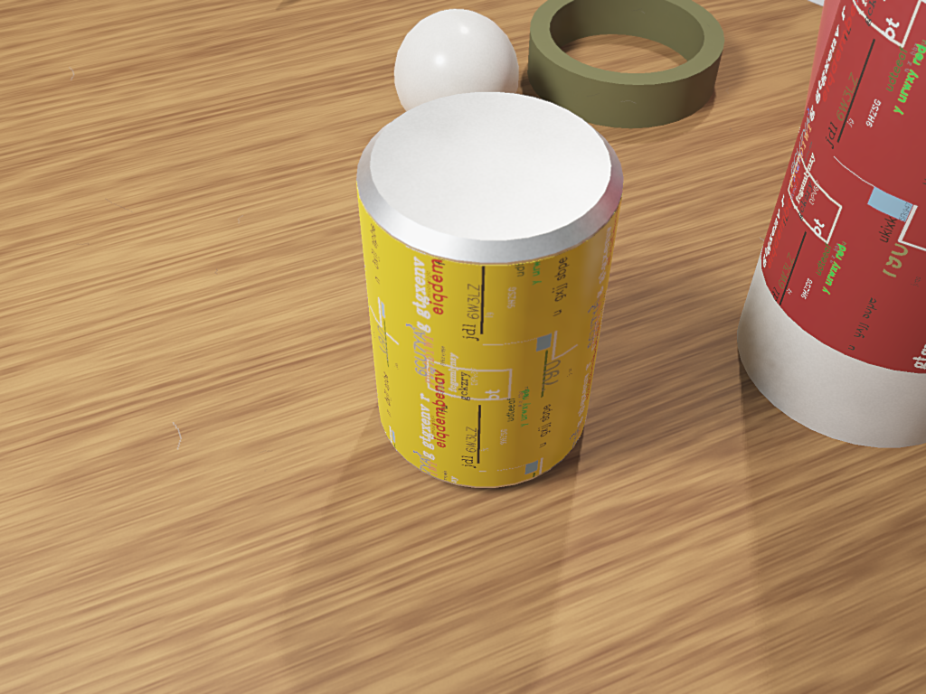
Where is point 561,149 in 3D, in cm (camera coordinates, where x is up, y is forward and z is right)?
(5.5, 26.8, 2.7)

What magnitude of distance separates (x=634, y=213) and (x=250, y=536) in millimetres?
215

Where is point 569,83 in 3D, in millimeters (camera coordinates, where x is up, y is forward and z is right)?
(125, 454, 50)

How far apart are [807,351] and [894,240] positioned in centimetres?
5.7

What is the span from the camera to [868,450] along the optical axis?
0.334 m

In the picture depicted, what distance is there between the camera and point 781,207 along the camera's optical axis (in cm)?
31.6

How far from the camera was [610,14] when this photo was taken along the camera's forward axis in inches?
20.02

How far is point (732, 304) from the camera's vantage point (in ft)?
1.251

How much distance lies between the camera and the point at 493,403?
0.935ft

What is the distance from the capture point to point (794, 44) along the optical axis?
1.676ft

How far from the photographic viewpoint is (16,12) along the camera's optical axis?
1.740 ft

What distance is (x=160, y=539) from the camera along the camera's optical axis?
0.310m

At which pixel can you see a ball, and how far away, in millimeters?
(454, 59), 411 millimeters

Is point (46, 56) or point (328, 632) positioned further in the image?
point (46, 56)

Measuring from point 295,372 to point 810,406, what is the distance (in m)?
0.185

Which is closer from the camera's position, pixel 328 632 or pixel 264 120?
pixel 328 632

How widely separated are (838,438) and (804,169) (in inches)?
3.93

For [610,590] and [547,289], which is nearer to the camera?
[547,289]
